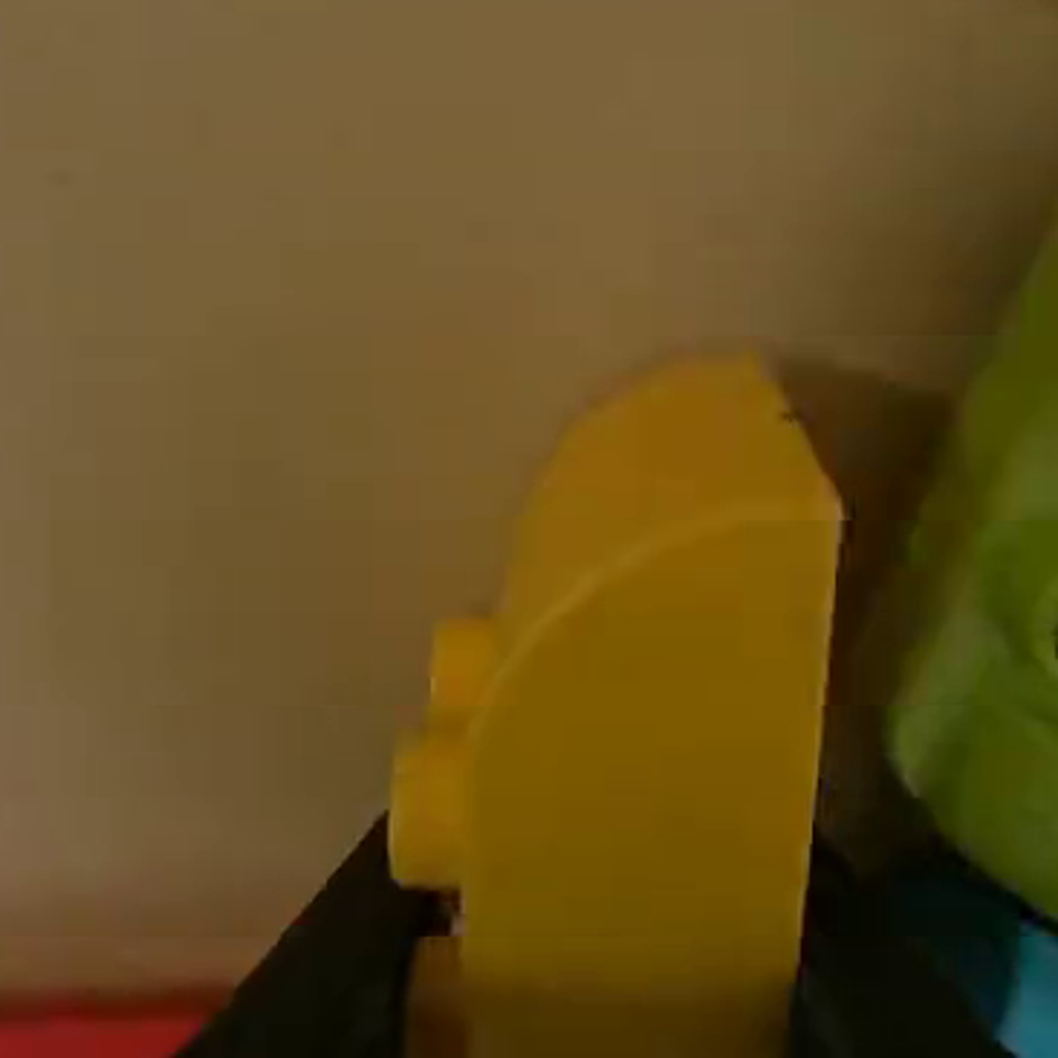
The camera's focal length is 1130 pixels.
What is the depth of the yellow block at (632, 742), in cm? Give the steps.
Actual size ~ 2.4 cm
Opposite edges: (422, 722), (820, 760)
Size in pixels = sqrt((820 - 422)**2 + (760 - 722)**2) = 400 px
Distance from the camera = focal length * actual size / size in pixels = 1130 * 2.4 / 400 = 6.8 cm
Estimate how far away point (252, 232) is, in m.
0.081
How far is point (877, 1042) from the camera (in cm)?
6.3
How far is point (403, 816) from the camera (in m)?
0.067
